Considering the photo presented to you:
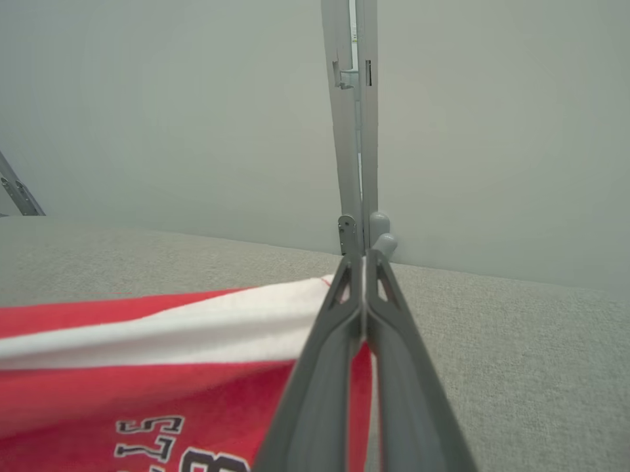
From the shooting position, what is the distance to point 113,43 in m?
0.586

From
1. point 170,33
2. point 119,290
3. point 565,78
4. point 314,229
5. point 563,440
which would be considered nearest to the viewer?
point 563,440

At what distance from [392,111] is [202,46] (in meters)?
0.320

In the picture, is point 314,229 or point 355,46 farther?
point 314,229

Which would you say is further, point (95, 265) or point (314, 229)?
point (314, 229)

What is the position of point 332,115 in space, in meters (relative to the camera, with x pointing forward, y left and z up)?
(0.535, -0.030, 0.199)

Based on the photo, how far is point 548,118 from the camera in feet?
1.392

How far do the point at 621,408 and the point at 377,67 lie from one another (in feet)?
1.572

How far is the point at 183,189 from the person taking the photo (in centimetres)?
74.4

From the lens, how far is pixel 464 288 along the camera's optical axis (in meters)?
0.288

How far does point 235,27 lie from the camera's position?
49.9 centimetres

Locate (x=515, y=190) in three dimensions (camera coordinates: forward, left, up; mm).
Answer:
(498, -330, 75)

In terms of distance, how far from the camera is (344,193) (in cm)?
61.6

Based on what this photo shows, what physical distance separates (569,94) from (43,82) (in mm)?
949

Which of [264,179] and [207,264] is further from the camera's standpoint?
[264,179]

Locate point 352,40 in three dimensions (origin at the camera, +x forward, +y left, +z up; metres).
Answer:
(0.466, -0.056, 0.284)

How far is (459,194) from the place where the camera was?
0.539 meters

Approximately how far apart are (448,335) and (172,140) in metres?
0.634

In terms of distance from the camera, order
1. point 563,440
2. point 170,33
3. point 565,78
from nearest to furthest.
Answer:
1. point 563,440
2. point 565,78
3. point 170,33

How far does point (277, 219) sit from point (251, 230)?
8.0cm

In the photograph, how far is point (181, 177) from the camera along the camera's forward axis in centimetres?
72.4

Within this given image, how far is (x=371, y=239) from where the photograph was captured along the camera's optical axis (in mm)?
658

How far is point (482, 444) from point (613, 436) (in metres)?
0.080
